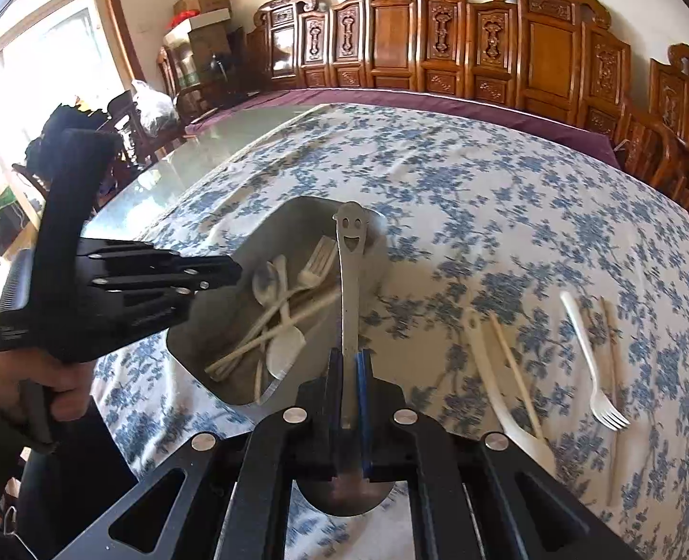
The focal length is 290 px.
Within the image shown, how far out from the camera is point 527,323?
228 mm

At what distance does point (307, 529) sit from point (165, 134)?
78.45 inches

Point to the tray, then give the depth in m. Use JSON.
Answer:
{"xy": [194, 341], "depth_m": 0.241}

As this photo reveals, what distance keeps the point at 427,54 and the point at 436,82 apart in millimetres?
143

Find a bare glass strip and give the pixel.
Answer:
(199, 146)

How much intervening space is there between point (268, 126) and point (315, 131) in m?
0.18

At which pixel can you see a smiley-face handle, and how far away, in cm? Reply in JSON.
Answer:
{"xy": [349, 250], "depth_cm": 15.3}

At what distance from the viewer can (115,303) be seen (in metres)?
0.11

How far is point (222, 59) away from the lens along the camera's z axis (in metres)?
1.32

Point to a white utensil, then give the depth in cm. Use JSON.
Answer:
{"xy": [493, 390], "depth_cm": 19.8}

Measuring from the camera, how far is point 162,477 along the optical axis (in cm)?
4.9

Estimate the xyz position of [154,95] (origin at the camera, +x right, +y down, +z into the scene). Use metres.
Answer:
(-1.294, -1.261, 1.382)

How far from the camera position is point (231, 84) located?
1458 millimetres

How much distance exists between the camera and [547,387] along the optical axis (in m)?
0.19

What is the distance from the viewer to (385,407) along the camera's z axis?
0.09 meters

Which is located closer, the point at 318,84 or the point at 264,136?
the point at 264,136

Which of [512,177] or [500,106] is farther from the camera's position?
[500,106]

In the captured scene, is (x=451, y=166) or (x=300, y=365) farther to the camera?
(x=451, y=166)

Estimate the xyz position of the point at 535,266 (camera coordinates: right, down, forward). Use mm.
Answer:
(204, -15, 266)

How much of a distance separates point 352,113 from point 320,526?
0.75m

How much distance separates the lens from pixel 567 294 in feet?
0.76
